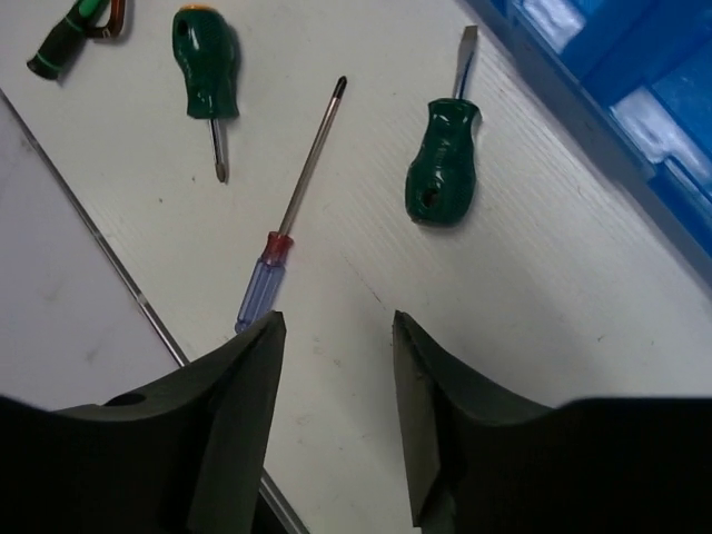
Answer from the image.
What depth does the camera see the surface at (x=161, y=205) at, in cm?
That's 30.9 centimetres.
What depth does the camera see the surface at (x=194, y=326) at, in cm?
That's 31.8 centimetres.
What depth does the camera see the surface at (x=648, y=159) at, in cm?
That's 14.8 centimetres.
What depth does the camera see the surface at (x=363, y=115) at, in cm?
That's 23.9 centimetres.
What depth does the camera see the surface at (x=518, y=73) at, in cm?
That's 20.6 centimetres.
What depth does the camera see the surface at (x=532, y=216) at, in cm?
That's 21.5 centimetres.
